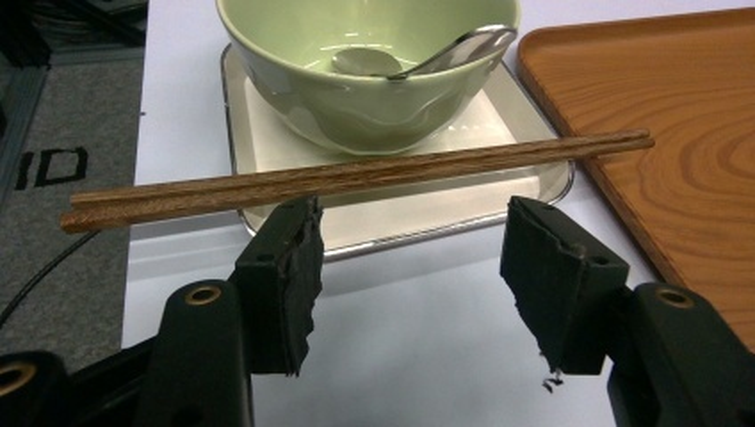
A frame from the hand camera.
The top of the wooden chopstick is 3 cm above the table.
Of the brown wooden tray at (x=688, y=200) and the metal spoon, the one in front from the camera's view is the metal spoon.
